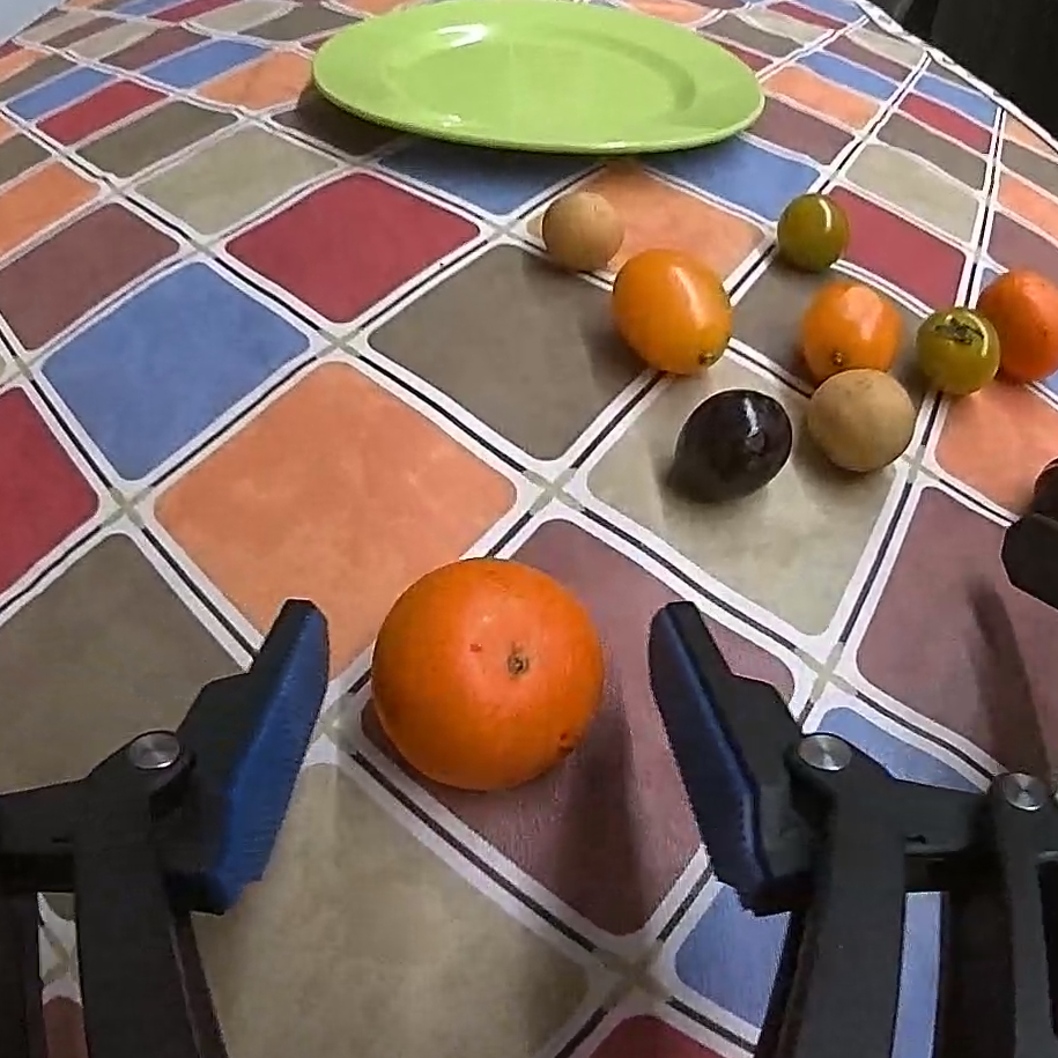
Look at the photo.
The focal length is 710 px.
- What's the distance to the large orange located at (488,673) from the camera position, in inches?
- roughly 4.2 in
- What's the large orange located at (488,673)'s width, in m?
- roughly 0.039 m
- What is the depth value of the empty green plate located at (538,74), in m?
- roughly 0.330 m
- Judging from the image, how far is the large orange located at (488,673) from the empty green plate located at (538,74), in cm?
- roughly 31.5 cm
